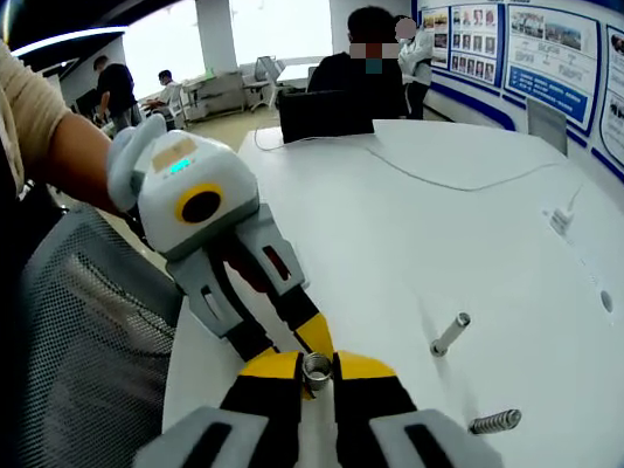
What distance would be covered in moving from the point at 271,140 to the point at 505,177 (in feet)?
1.802

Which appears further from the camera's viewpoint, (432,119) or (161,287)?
(432,119)

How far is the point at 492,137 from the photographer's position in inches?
22.54

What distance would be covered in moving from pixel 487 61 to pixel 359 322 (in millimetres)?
3202

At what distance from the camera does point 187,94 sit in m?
3.591

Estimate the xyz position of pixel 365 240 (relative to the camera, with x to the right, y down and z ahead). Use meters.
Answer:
(0.064, 0.008, 0.295)

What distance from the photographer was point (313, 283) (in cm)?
25.5

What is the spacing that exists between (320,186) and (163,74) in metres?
3.961

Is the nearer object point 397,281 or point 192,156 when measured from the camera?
point 192,156

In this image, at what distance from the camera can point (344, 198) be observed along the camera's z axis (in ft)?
1.196

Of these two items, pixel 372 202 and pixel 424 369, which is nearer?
pixel 424 369

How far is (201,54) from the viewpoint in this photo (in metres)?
3.193

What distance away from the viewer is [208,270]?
0.476 ft

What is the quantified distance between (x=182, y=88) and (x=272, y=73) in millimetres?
2482

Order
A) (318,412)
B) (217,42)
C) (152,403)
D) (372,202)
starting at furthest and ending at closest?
(217,42) > (372,202) > (152,403) > (318,412)

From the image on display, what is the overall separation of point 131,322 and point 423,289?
12.45 inches

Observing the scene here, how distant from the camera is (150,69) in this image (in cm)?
307.1

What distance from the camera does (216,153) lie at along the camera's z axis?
11.4 cm

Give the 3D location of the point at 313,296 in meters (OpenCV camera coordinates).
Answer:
(0.002, 0.063, 0.242)

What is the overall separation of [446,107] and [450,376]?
12.856 ft

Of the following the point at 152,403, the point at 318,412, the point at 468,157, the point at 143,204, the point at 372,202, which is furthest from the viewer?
the point at 468,157

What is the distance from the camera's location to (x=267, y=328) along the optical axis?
21.9 centimetres

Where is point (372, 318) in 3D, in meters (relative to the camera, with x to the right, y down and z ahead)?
(0.056, 0.080, 0.218)
